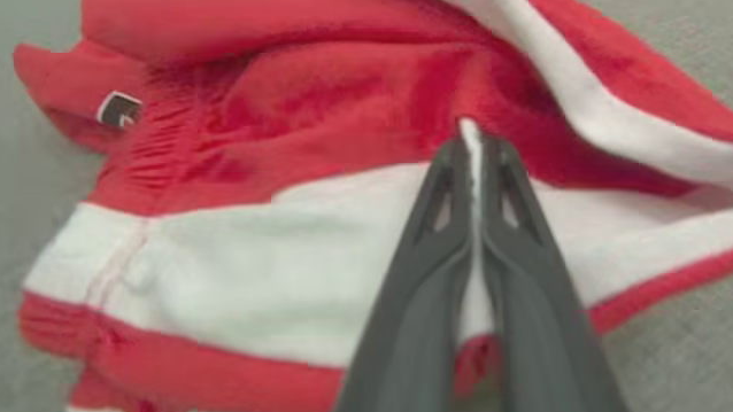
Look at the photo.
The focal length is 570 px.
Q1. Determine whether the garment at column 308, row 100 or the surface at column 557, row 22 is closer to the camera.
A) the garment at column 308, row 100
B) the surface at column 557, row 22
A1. B

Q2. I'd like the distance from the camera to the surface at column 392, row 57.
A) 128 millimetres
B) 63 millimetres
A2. A

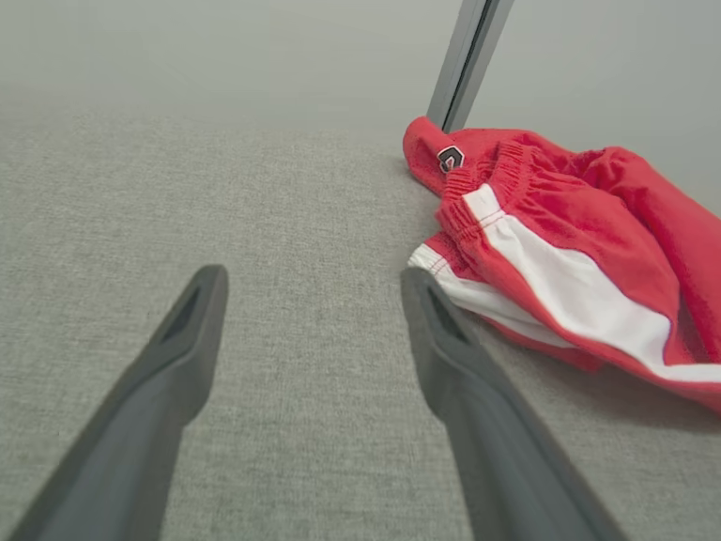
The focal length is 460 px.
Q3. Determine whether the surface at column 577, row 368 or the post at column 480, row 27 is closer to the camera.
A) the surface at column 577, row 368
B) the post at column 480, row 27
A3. A

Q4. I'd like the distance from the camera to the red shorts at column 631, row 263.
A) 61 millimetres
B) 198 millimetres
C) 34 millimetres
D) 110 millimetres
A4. B

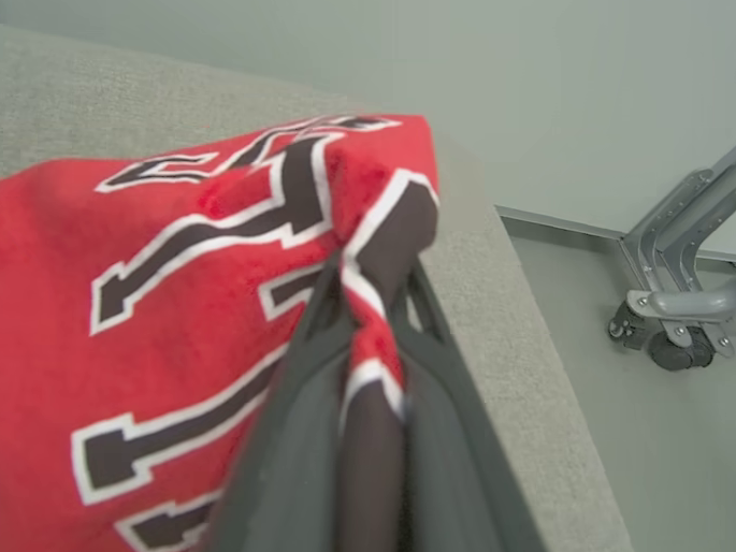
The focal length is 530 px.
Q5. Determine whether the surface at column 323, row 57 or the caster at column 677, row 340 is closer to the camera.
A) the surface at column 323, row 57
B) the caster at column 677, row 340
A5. A

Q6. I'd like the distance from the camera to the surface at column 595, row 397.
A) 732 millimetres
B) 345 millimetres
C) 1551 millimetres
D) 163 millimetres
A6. A

